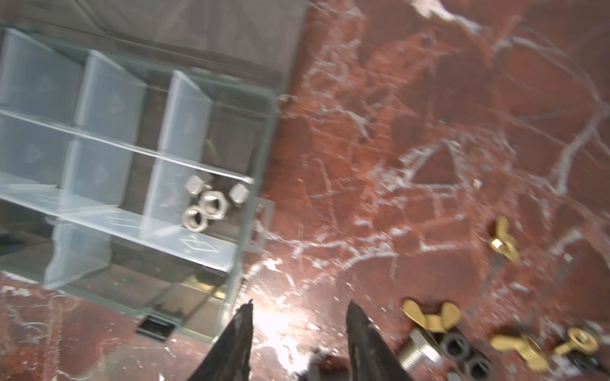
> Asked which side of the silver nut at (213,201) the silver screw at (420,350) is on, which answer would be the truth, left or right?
right
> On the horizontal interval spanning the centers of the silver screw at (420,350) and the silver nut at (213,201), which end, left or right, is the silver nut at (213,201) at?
left
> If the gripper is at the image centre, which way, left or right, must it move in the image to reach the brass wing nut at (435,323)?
right
